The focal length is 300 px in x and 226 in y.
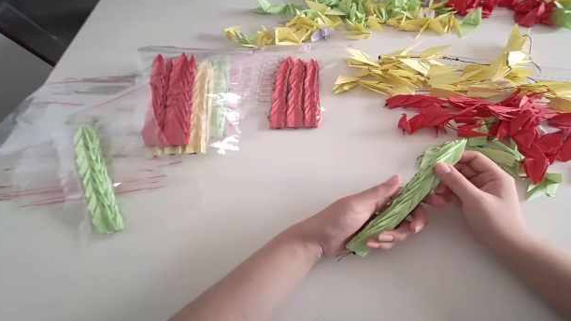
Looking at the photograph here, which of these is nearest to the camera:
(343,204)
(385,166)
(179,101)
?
(343,204)

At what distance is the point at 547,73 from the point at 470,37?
0.153 meters

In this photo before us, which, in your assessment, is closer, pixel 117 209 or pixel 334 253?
pixel 334 253

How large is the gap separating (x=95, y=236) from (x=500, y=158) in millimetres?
496

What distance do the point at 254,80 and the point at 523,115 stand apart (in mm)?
386

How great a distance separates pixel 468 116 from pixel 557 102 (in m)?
0.142

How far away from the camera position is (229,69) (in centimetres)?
47.0

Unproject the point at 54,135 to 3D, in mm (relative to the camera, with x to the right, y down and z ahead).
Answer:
(-307, -46, 483)

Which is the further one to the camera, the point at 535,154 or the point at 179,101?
the point at 179,101

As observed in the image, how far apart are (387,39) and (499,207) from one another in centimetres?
40.8

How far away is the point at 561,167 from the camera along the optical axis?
0.292 meters

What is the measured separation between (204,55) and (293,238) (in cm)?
37.7

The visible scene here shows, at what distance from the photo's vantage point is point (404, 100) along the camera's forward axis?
0.375m

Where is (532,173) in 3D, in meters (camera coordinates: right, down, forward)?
(0.272, 0.020, 0.279)

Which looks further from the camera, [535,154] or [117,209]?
[117,209]

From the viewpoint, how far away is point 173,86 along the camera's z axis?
1.405 ft

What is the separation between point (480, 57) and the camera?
40.6 centimetres

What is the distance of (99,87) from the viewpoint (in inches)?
21.01

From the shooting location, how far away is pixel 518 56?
1.105ft

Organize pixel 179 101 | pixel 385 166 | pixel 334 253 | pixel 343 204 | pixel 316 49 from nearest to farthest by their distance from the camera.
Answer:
pixel 343 204, pixel 334 253, pixel 385 166, pixel 179 101, pixel 316 49

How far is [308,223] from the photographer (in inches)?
10.98

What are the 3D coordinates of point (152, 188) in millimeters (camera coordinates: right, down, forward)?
(-163, 47, 424)

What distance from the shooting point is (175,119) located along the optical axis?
40.6 centimetres
